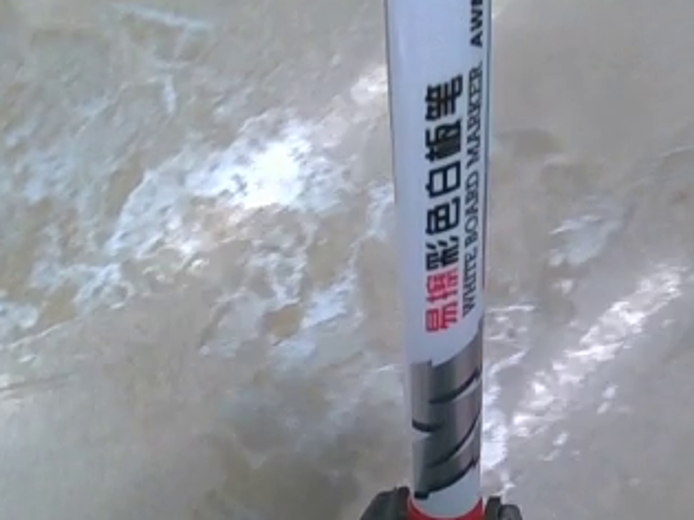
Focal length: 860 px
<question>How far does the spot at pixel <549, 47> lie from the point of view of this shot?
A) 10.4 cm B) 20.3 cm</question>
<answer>B)</answer>
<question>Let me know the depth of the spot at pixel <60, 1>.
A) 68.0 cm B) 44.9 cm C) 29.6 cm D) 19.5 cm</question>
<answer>D)</answer>
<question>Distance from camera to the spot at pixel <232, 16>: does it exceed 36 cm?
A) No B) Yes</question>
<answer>A)</answer>
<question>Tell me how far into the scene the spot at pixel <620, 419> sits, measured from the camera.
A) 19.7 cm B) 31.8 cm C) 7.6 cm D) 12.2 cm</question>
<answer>A)</answer>
